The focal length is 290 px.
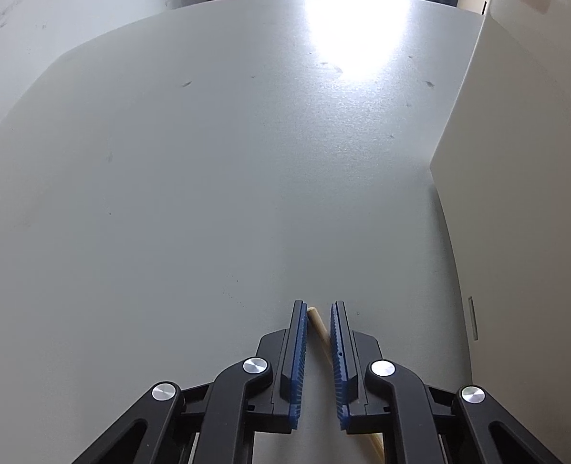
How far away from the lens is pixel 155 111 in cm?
18.9

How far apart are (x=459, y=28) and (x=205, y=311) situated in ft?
1.443

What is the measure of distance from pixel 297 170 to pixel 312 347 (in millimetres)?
87

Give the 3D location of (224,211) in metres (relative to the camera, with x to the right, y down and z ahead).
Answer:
(-0.029, -0.010, 0.138)

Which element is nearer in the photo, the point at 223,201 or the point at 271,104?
the point at 223,201

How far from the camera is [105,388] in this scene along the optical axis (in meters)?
0.097

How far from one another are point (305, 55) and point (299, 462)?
10.62 inches

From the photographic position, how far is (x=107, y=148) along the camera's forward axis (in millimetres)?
174

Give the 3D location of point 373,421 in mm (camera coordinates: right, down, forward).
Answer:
(21, 48, 60)

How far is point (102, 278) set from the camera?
12.4cm

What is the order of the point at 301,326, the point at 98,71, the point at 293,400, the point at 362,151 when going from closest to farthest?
the point at 293,400
the point at 301,326
the point at 362,151
the point at 98,71

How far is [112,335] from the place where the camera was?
0.359 feet

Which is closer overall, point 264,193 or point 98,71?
point 264,193

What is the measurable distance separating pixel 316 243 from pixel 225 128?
3.78 inches

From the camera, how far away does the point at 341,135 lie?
0.524 ft

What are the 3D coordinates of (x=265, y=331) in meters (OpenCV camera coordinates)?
(-0.008, 0.038, 0.107)

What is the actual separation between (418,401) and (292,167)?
12.2cm

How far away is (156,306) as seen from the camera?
0.378ft

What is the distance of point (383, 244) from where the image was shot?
0.403 feet

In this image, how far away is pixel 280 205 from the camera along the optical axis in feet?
0.450

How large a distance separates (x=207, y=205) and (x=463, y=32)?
0.393 m

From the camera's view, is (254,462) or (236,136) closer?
(254,462)

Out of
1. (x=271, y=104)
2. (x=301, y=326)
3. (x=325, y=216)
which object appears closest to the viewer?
(x=301, y=326)
